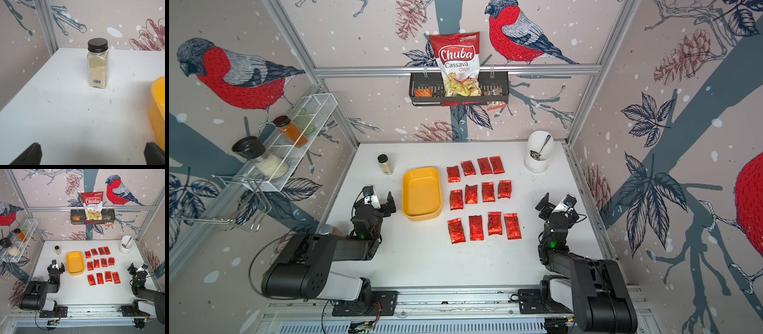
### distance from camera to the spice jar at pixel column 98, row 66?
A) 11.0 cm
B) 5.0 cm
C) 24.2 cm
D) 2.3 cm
C

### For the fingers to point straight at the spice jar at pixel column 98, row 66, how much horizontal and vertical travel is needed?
Right by 1.0 cm; up by 0.7 cm.

